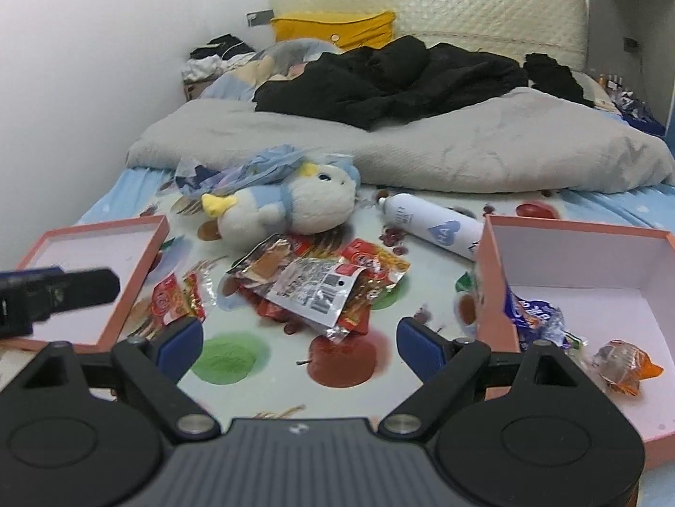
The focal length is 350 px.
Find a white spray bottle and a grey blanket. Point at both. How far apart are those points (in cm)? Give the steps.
White spray bottle: pixel (432, 229), depth ≈ 50.6 cm
Grey blanket: pixel (437, 153), depth ≈ 62.5 cm
Difference across the image ≈ 16.0 cm
Depth difference = 62.5 - 50.6 = 11.9 cm
Total distance = √(difference across the image² + depth difference²) = √(16.0² + 11.9²) = 19.9 cm
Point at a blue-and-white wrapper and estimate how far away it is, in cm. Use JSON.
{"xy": [532, 317], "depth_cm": 29.0}
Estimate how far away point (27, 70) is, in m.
0.84
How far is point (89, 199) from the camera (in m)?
1.24
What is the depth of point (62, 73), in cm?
99.7
